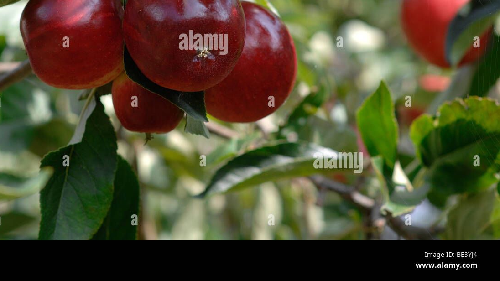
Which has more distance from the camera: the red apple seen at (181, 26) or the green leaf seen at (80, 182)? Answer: The green leaf
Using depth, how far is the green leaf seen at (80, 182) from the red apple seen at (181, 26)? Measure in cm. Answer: 12.8 centimeters
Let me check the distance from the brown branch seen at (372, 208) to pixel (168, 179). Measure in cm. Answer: 28.5 centimeters
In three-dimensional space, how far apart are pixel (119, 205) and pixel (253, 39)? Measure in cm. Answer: 15.4 centimeters
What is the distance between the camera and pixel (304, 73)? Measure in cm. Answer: 68.9 centimeters
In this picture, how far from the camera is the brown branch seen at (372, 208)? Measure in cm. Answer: 59.0 centimeters
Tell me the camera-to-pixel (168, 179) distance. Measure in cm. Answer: 82.4 centimeters
